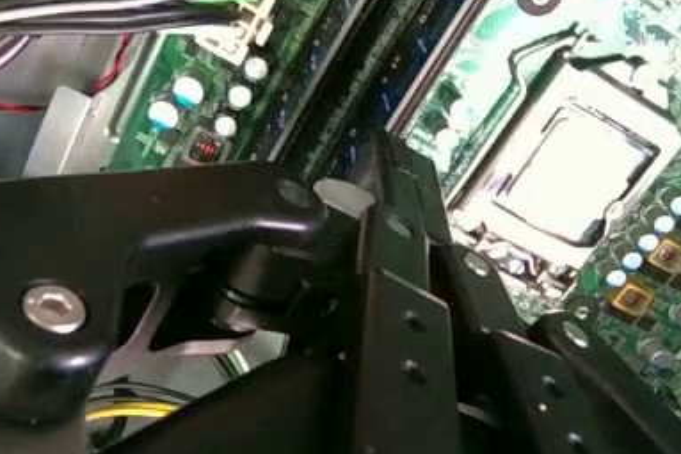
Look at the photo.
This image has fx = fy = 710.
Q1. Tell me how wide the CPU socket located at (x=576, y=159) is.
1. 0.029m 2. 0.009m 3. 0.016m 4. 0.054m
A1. 4. 0.054m

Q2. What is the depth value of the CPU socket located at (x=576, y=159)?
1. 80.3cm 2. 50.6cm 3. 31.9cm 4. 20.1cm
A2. 4. 20.1cm

